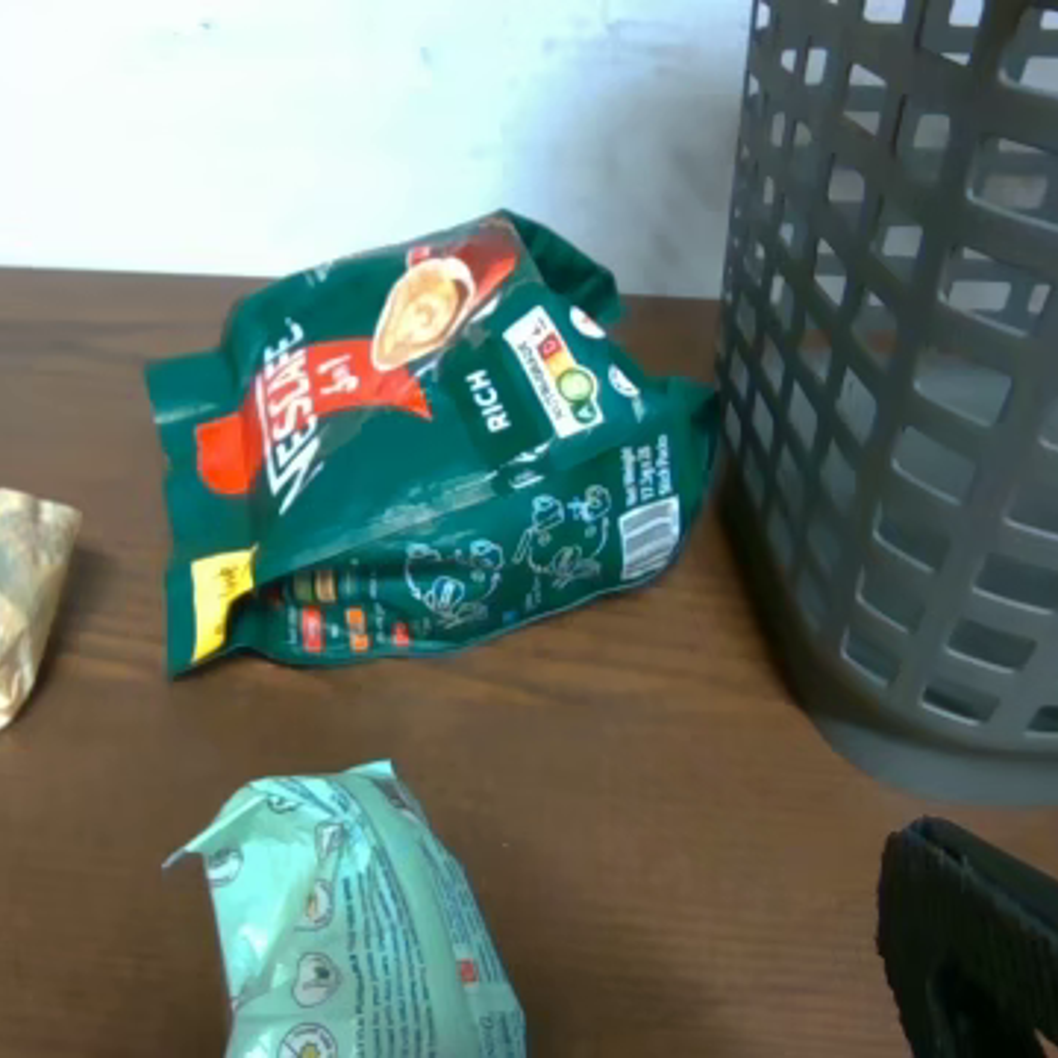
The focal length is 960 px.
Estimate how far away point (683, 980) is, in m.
0.250
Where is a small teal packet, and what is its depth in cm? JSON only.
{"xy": [365, 974], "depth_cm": 20.1}
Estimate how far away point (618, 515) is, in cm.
32.9
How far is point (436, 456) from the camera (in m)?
0.312
